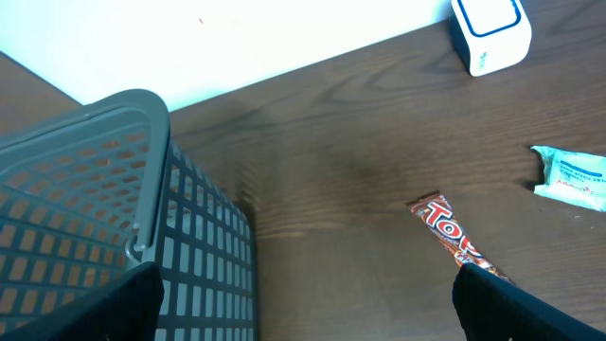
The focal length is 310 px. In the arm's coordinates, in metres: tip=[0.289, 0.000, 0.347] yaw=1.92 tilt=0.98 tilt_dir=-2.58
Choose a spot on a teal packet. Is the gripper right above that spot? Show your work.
Teal packet: at (575, 170)
Going straight down, the gripper lands at: (384, 322)
Error right in the picture ≈ 0.254 m
Error up in the picture ≈ 0.169 m
Picture right, in the arm's axes = (cos(yaw), sin(yaw)) = (cos(1.92), sin(1.92)) = (-0.342, 0.940)
Picture up, in the arm's axes = (-sin(yaw), cos(yaw)) = (-0.940, -0.342)
Move = error right × picture right + error up × picture up = 0.254 × (-0.342, 0.940) + 0.169 × (-0.940, -0.342) = (-0.246, 0.181) m
Goal = tip + move = (0.289, 0.000) + (-0.246, 0.181) = (0.043, 0.181) m
Length of the move = √((-0.246)² + 0.181²) = 0.305 m
Lined up (within 0.02 m)? 0.305 ≥ 0.02, so no
